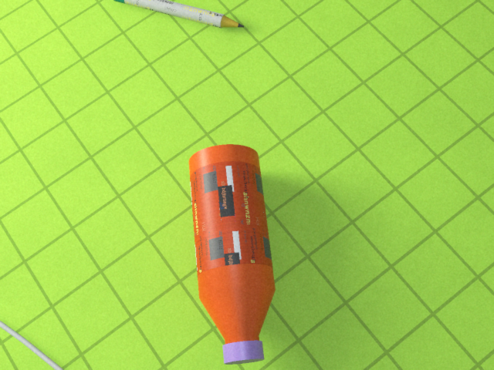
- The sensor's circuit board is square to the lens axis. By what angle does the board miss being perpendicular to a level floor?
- 68°.
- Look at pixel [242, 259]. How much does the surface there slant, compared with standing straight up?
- 73°.
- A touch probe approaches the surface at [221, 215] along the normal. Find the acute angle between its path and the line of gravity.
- 7°.
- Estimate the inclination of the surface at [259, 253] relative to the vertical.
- 43°.
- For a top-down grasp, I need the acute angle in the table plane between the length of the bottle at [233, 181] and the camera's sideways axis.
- 84°.
